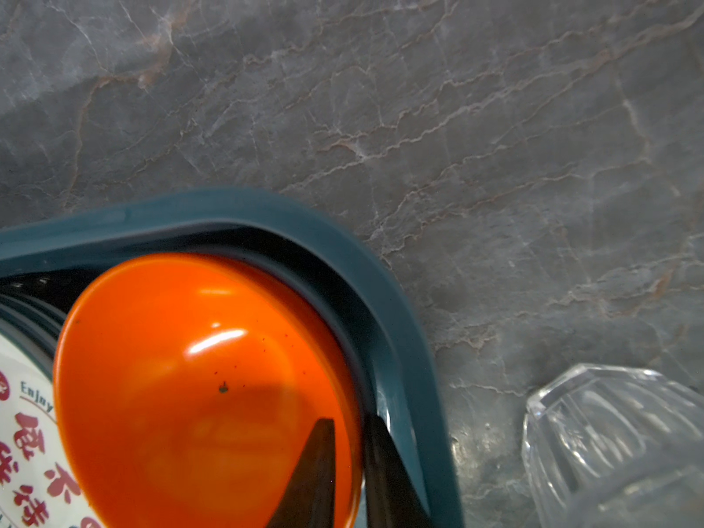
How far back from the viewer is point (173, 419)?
121 millimetres

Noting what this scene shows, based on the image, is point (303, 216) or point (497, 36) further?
point (497, 36)

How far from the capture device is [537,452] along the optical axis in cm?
13.6

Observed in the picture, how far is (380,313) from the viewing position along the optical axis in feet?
0.208

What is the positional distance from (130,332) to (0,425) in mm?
154

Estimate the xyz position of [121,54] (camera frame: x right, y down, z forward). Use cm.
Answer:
(-11.8, -10.0, 14.7)

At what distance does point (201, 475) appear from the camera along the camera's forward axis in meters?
0.119

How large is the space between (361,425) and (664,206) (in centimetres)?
13.2

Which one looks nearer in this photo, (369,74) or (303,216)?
(303,216)

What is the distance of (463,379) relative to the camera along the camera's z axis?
138 mm

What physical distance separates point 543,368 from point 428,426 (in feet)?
0.302

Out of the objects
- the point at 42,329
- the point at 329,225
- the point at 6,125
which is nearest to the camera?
the point at 329,225

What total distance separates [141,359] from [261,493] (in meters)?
0.068

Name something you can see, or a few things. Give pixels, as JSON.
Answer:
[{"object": "clear cup", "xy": [611, 439]}]

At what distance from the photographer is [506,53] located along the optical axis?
0.372 ft

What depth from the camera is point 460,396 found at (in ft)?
0.456

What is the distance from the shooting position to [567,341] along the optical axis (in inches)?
4.94

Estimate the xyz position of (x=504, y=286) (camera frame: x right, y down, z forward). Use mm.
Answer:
(64, 9, 127)
